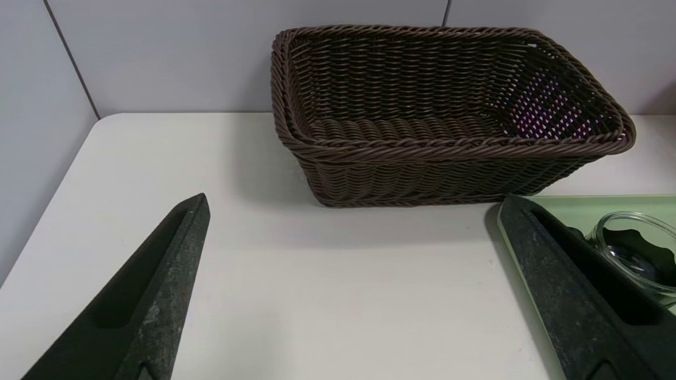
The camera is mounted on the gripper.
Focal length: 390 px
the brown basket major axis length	29.6 cm.
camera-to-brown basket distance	47.2 cm.
